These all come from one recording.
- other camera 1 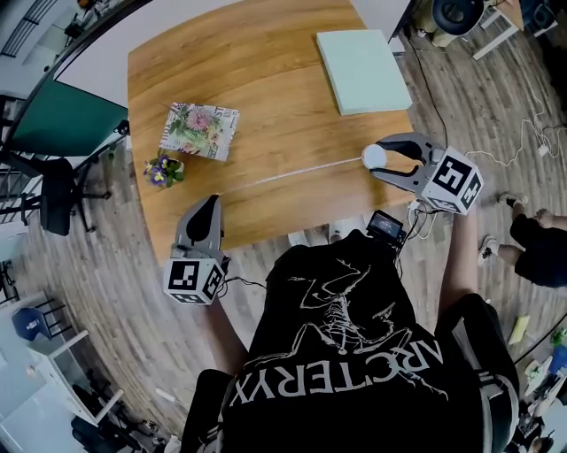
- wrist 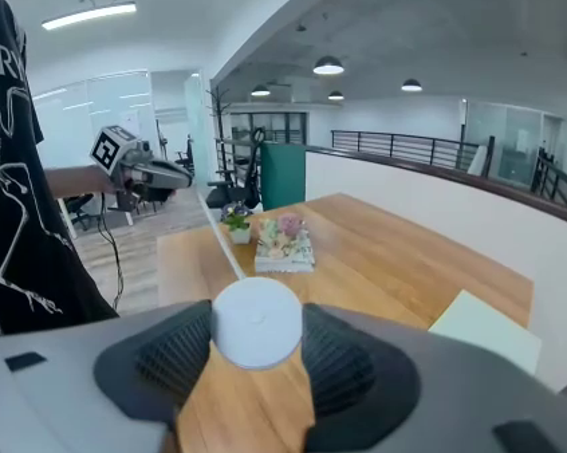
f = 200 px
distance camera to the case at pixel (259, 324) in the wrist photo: 0.1 meters
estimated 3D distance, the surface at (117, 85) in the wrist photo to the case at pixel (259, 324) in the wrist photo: 4.1 meters
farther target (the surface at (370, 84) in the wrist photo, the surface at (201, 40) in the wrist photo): the surface at (370, 84) in the wrist photo
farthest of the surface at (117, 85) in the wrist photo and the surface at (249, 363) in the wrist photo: the surface at (117, 85) in the wrist photo
